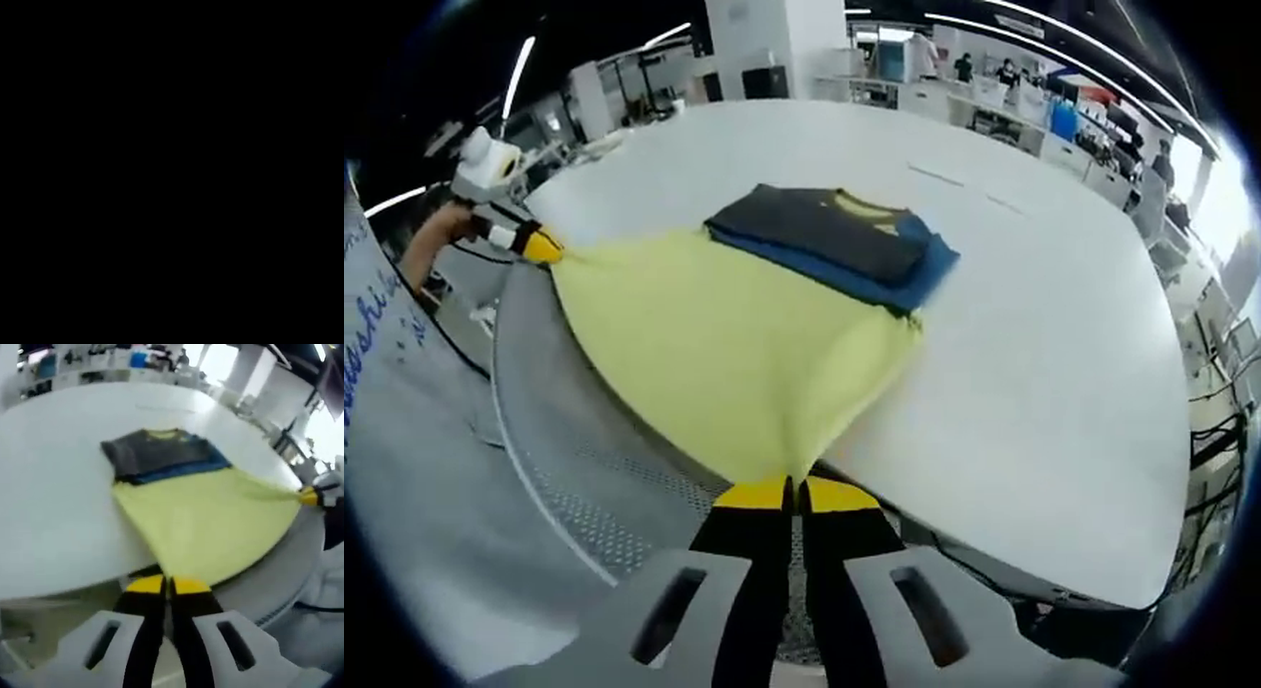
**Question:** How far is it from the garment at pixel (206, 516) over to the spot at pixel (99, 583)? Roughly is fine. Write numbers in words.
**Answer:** Twenty centimetres

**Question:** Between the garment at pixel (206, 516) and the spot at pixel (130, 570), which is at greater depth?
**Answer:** The garment at pixel (206, 516)

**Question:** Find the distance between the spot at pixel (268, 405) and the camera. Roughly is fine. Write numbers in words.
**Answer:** Two hundred seventy-six centimetres

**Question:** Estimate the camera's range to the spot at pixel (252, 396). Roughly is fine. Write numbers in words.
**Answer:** Two hundred fifty-four centimetres

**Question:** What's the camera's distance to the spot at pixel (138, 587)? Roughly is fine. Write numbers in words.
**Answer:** Nine centimetres

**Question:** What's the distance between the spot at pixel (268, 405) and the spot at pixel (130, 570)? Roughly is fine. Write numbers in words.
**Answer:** Four hundred ninety-two centimetres

